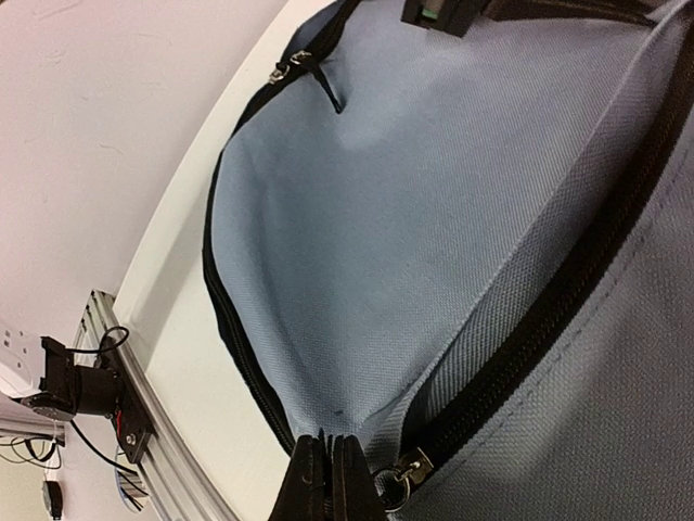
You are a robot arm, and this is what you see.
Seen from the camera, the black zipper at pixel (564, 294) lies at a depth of 0.11 metres.
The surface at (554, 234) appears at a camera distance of 0.11 metres.
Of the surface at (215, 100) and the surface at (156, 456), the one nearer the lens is the surface at (156, 456).
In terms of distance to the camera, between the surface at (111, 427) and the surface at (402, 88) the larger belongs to the surface at (111, 427).
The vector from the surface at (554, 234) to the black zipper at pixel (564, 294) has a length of 0.02 metres.
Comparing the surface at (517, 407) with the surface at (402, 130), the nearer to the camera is the surface at (517, 407).
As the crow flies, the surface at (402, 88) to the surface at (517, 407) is 0.15 metres.
